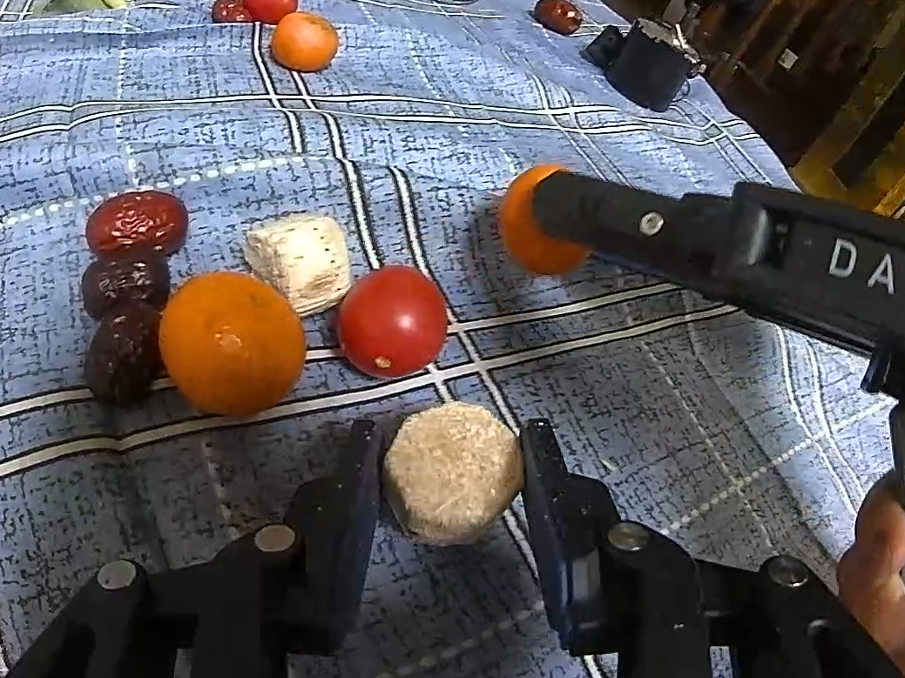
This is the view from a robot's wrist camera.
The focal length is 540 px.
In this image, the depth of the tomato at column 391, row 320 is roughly 13.6 cm.
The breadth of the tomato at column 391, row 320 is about 3.0 cm.
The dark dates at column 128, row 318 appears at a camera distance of 11.7 cm.
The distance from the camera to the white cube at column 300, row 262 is 13.7 cm.
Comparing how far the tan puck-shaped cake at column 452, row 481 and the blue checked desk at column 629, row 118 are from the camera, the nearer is the tan puck-shaped cake.
